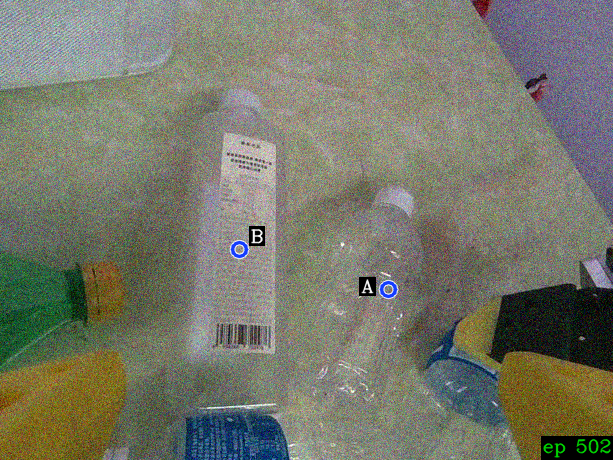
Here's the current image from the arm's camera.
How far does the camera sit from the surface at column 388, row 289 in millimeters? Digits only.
227

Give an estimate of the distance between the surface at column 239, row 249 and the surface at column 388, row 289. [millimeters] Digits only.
93

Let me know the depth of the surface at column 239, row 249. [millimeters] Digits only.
197

